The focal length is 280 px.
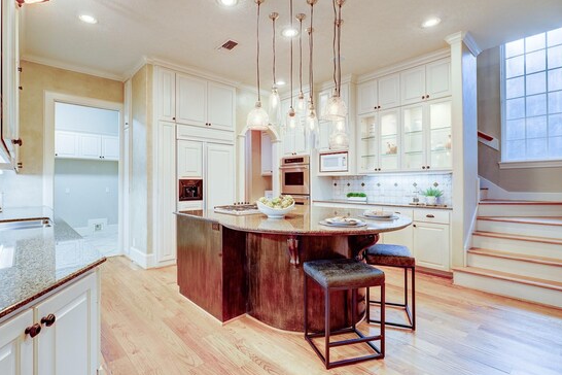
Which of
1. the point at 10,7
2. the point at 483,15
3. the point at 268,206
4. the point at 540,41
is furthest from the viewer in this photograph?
the point at 540,41

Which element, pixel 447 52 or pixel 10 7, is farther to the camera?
pixel 447 52

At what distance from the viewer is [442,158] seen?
3.77 m

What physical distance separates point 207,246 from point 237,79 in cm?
309

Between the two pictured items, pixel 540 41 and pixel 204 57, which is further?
pixel 540 41

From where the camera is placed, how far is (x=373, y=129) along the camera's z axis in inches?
176

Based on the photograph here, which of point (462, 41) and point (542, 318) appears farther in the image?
point (462, 41)

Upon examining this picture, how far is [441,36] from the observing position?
3.41m

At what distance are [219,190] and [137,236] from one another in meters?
1.36

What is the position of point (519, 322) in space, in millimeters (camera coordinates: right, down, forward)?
(1926, 1101, 2463)

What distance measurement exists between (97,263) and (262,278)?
139 centimetres

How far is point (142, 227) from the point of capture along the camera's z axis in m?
3.81

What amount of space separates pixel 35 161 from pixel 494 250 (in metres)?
5.79

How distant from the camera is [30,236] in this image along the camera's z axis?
165 centimetres

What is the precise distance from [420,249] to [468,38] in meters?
2.55

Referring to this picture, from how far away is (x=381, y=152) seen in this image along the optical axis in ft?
14.2

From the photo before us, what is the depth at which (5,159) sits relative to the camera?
1508 millimetres

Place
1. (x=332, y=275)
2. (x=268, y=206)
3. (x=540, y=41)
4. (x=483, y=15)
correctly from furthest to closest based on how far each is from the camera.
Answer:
(x=540, y=41) > (x=483, y=15) > (x=268, y=206) > (x=332, y=275)

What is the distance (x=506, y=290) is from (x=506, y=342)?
111 cm

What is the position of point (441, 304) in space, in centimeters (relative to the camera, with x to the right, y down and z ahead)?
(149, 110, 280)

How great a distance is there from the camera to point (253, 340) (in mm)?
2090

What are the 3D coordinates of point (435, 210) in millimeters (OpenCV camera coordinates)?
(1891, 285, 3650)

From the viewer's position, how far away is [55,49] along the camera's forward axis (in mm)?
3335
